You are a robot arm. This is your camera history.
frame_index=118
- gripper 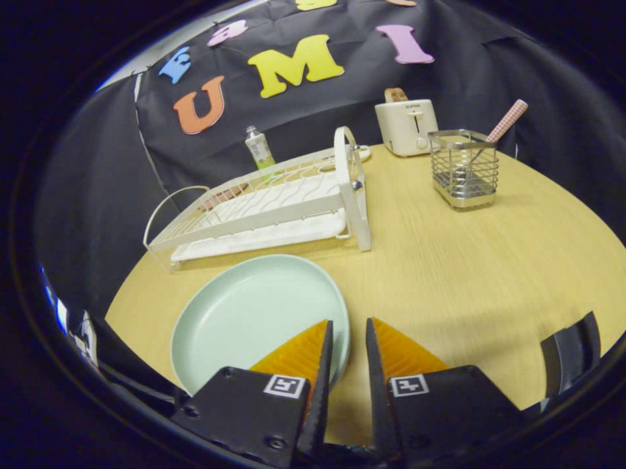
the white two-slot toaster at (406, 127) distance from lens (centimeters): 39.3
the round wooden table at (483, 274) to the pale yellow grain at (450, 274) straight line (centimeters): 3.4
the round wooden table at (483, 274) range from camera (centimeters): 14.3
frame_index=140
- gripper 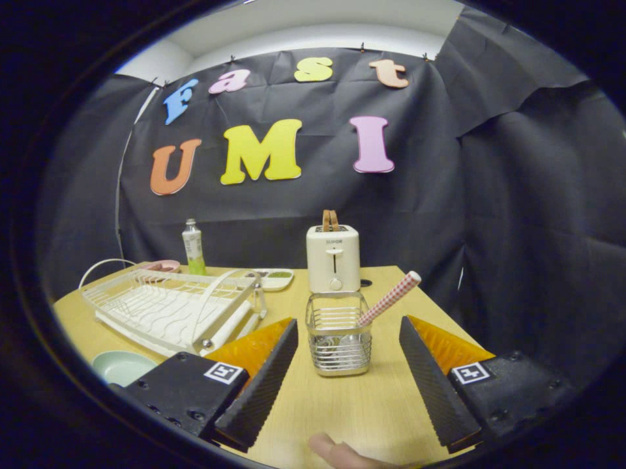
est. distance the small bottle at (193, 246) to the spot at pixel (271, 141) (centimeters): 55.5
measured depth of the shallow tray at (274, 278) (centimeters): 61.2
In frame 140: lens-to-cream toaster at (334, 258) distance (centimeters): 46.5
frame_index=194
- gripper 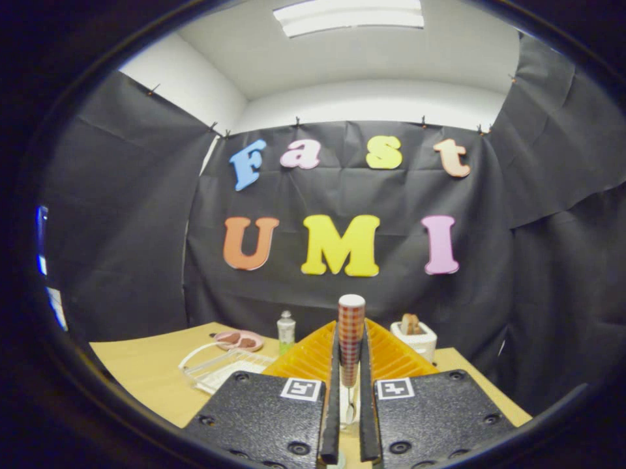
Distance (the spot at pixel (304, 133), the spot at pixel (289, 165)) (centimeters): 31.1
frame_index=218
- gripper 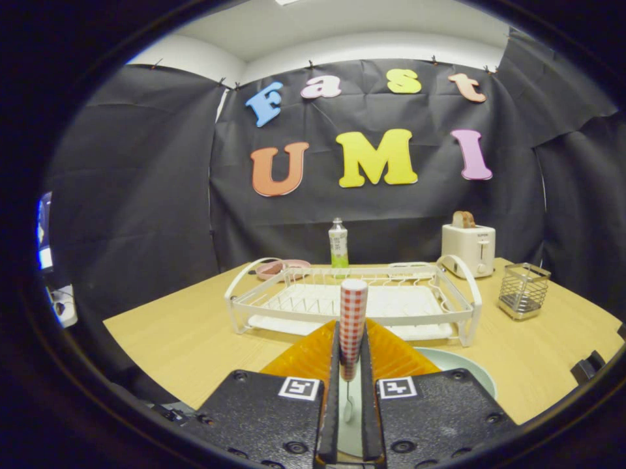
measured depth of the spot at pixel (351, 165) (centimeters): 89.0
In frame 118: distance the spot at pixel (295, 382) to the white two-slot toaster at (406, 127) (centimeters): 53.3
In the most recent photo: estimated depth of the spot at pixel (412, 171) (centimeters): 80.9
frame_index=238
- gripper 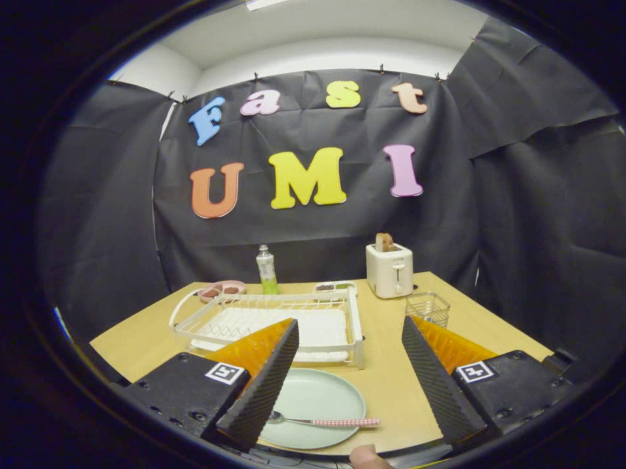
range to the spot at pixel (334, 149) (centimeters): 93.0
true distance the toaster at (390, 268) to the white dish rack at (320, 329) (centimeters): 30.0
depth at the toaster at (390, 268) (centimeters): 60.0
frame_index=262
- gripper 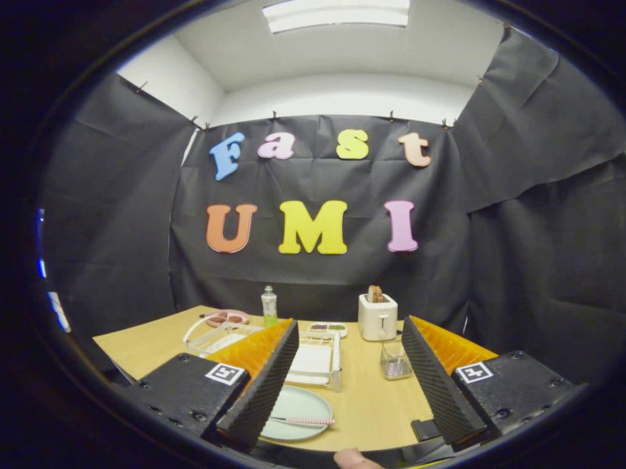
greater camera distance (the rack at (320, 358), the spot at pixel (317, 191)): spot at pixel (317, 191)
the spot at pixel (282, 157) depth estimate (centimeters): 116.8
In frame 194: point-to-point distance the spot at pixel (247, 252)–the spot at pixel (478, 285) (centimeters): 114.7
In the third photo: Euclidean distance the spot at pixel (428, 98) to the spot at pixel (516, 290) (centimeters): 165.8
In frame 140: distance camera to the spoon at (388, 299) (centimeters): 16.7
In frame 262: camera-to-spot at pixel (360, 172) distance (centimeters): 111.0
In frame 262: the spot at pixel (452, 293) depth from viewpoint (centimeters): 91.2
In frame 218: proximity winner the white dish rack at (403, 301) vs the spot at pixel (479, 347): spot at pixel (479, 347)
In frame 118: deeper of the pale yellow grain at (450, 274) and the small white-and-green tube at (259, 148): small white-and-green tube
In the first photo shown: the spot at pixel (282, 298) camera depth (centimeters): 20.8
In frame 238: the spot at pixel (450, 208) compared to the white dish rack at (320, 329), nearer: white dish rack at (320, 329)
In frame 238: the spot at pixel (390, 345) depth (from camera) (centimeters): 35.8
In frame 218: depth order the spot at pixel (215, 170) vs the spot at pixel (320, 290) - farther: spot at pixel (215, 170)
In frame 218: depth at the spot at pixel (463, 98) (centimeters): 66.3
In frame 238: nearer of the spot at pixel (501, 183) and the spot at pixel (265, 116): spot at pixel (501, 183)
